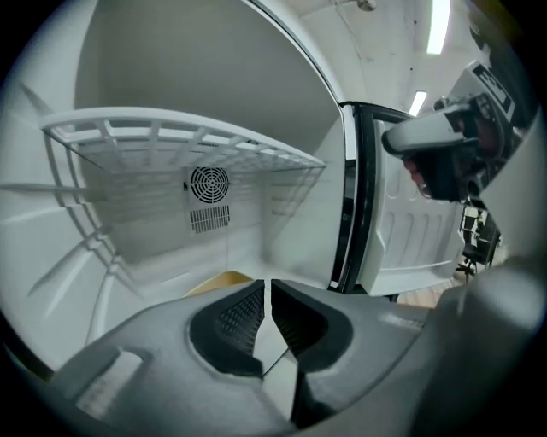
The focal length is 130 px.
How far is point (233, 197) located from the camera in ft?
0.981

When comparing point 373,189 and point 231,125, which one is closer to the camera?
point 231,125

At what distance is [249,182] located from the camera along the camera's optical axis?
0.325 m

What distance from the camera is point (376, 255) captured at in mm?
219

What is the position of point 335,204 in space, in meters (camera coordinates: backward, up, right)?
(-0.267, 0.029, 0.137)

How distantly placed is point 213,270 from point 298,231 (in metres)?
0.237

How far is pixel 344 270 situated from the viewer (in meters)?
0.293

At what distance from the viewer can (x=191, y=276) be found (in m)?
0.238

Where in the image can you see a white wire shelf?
(179,136)

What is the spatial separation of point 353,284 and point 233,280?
11.79 inches

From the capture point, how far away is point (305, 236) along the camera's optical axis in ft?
1.071

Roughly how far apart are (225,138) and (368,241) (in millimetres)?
321

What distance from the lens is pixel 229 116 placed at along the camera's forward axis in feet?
0.723

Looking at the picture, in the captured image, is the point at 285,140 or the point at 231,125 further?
the point at 285,140

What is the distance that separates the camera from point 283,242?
370mm

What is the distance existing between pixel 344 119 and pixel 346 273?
367 millimetres

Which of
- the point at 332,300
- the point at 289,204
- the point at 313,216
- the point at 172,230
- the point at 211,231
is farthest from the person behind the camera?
the point at 289,204

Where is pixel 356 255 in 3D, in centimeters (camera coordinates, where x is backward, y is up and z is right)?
(-25.7, -8.7, 19.0)
